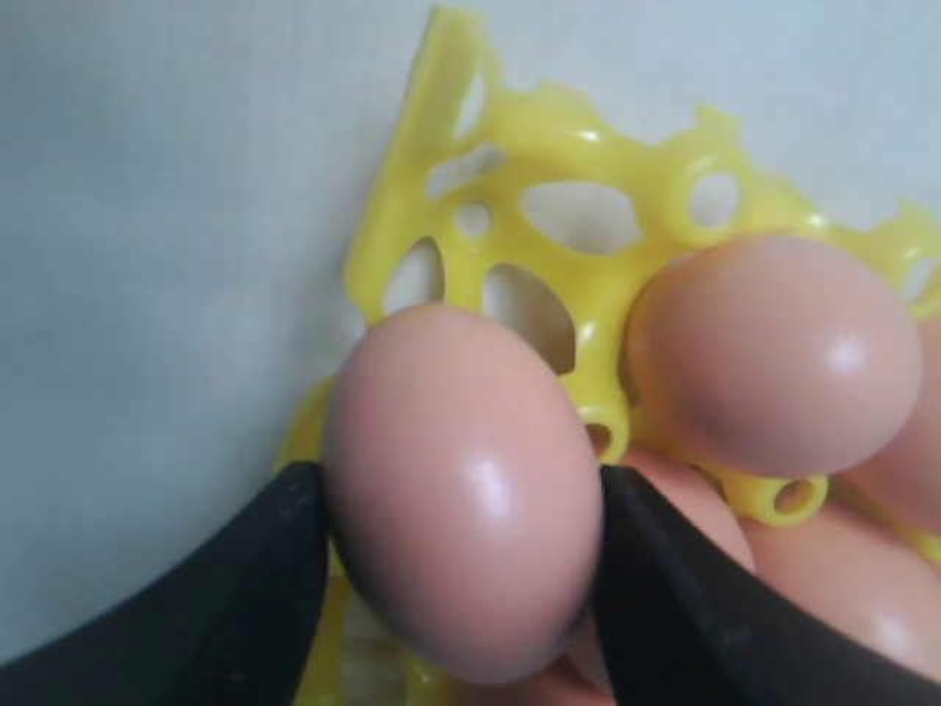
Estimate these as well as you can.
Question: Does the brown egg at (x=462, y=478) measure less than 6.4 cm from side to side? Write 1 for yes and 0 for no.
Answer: 1

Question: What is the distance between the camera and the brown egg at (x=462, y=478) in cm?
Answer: about 9.5 cm

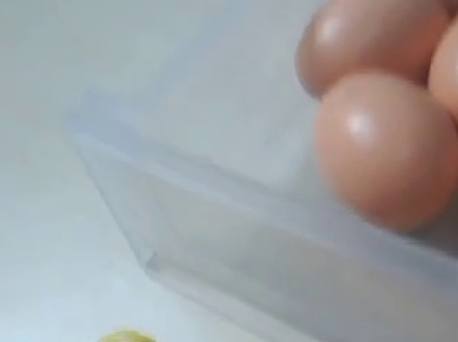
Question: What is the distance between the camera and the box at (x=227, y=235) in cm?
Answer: about 21.5 cm

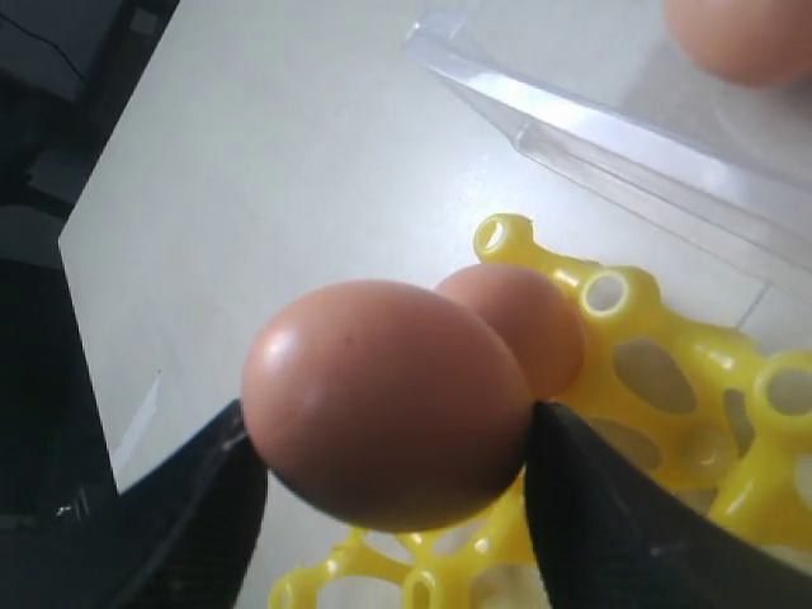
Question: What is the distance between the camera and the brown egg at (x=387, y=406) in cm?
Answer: about 8.9 cm

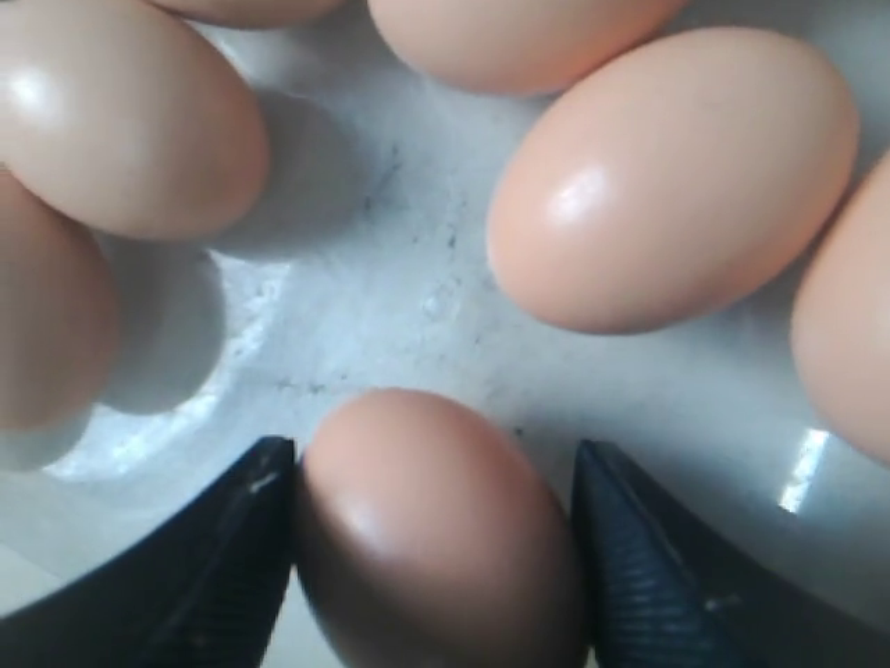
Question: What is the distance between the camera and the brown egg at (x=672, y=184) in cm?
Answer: about 9.2 cm

